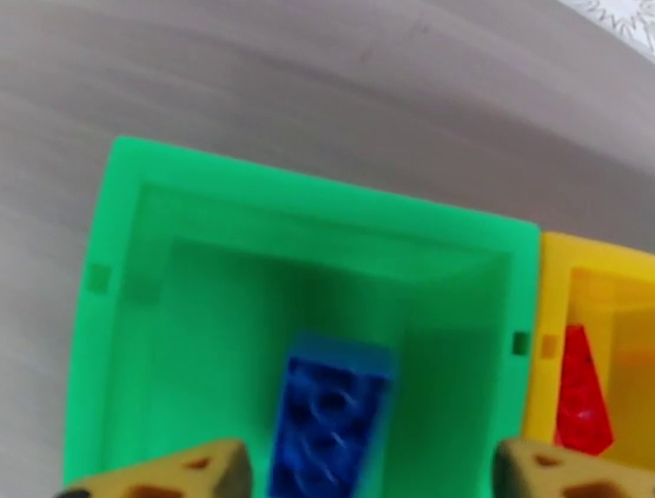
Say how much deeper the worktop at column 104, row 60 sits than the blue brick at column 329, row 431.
38 mm.
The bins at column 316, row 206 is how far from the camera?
122 mm, roughly.
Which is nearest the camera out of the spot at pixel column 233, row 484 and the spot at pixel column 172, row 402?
That would be the spot at pixel column 233, row 484.
